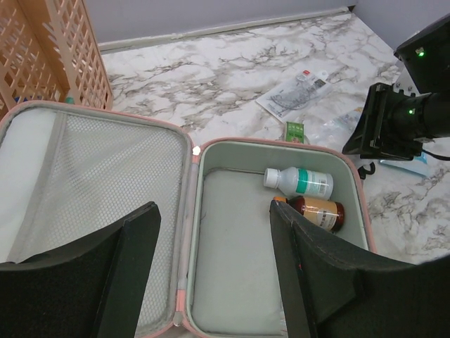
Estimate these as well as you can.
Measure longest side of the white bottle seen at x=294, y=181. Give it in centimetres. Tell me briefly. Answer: I'd guess 10.2 cm.
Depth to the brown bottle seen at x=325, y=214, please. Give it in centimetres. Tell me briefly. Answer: 38.5 cm from the camera.
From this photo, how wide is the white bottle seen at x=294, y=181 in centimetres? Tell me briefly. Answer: It's about 4.0 cm across.
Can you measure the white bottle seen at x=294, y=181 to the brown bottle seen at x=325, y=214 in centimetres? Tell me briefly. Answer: ~6.4 cm
